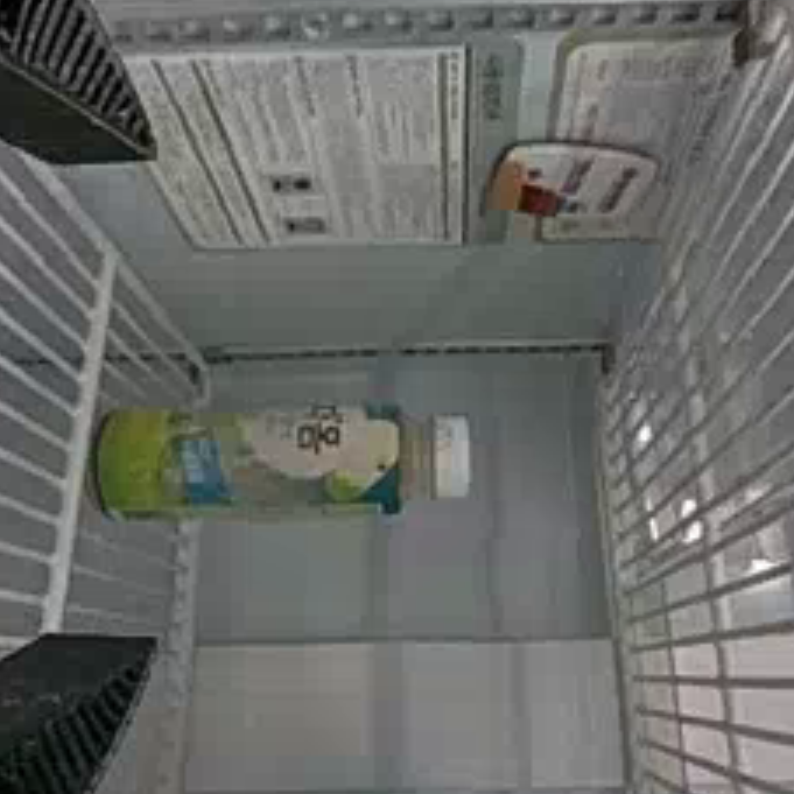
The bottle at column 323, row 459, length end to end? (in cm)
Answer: I'd put the bottle at column 323, row 459 at 17.5 cm.
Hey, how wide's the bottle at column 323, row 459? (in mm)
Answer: roughly 50 mm
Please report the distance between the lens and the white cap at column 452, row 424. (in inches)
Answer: About 14.5 in.
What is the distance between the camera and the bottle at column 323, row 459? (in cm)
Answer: Depth: 35.0 cm.
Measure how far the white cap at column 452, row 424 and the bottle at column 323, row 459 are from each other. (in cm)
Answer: Around 6.4 cm, point to point.
